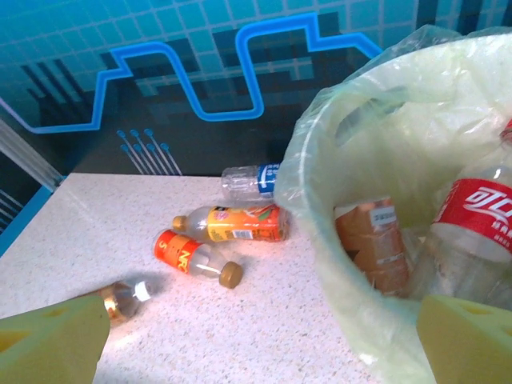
What is the remaining forward travel for the fingers to reach the red-labelled bottle at 480,212? Answer in a sentence.
It's 145 mm.
What is the remaining forward travel for the fingers to reach the bin at 320,160? Answer in a sentence.
It's 152 mm.
How far must the arm move sideways so the gripper is aligned with the bin at 320,160? Tell me briefly.
About 45 mm right.
